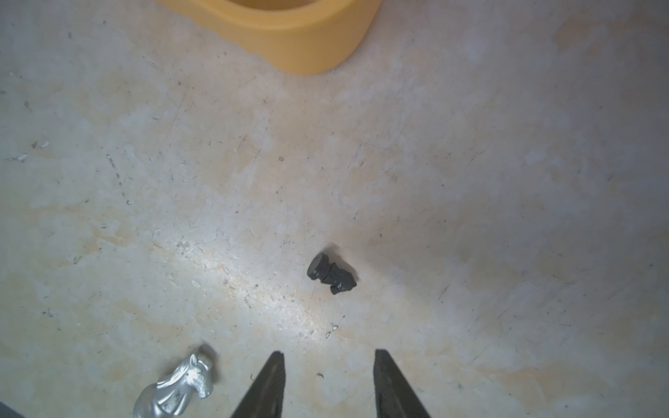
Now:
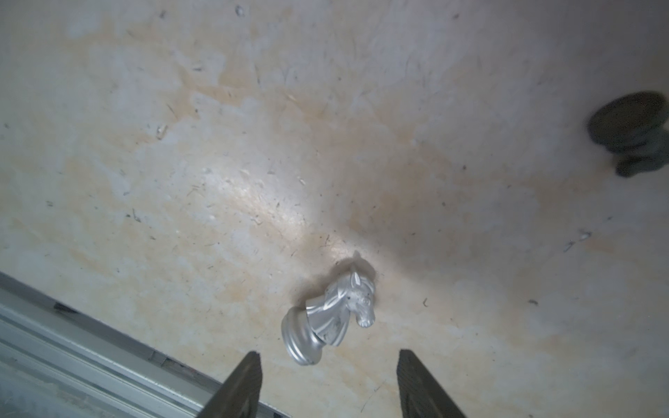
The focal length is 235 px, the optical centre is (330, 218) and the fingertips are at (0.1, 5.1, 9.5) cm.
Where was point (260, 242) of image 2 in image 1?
[136, 332]
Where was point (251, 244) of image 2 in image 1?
[130, 333]
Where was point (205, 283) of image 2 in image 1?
[94, 365]
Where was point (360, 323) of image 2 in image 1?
[198, 395]
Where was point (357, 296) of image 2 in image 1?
[194, 373]
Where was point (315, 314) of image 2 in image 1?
[162, 388]
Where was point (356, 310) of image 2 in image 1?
[194, 384]
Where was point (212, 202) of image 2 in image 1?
[105, 304]
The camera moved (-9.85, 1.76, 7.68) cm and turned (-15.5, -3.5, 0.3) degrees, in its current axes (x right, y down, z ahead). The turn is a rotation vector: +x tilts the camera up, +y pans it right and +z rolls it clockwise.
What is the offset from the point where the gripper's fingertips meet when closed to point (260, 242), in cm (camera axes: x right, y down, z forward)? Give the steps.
Match in image 1: (136, 332)
Lens distortion: small
Without the rotation = (136, 332) rotated by (15.5, 3.5, -0.3) degrees = (174, 259)
Parallax in x = 174 − 260 = -86 px
Pixels from centre = 174 − 330 = -156 px
Depth = (focal length × move right − pixels from centre × move ahead) / parallax = (235 × (-9.85) − (-156) × 7.68) / (-86) = (-2314.75 − (-1198.08)) / (-86) = -1116.67 / (-86) = 13.0 cm
Right of the camera = (x − centre x) × depth / focal length = (260 − 330) × 13.0 / 235 = -3.9 cm
Down from the camera = (y − centre y) × depth / focal length = (242 − 218) × 13.0 / 235 = 1.3 cm
From the fingertips = (right, down, depth) − fingertips = (-3.9, 1.3, 13.0) − (0.1, 5.1, 9.5) = (-4.0, -3.8, 3.5) cm
Between the fingers? no
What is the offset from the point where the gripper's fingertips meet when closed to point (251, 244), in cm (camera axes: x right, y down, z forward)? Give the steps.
Match in image 1: (130, 333)
Lens distortion: small
Without the rotation = (130, 333) rotated by (15.5, 3.5, -0.3) degrees = (169, 259)
Parallax in x = 169 − 251 = -82 px
Pixels from centre = 169 − 330 = -161 px
Depth = (focal length × move right − pixels from centre × move ahead) / parallax = (235 × (-9.85) − (-161) × 7.68) / (-82) = (-2314.75 − (-1236.48)) / (-82) = -1078.27 / (-82) = 13.1 cm
Right of the camera = (x − centre x) × depth / focal length = (251 − 330) × 13.1 / 235 = -4.4 cm
Down from the camera = (y − centre y) × depth / focal length = (244 − 218) × 13.1 / 235 = 1.4 cm
From the fingertips = (right, down, depth) − fingertips = (-4.4, 1.4, 13.1) − (0.1, 5.1, 9.5) = (-4.5, -3.7, 3.6) cm
Between the fingers? no
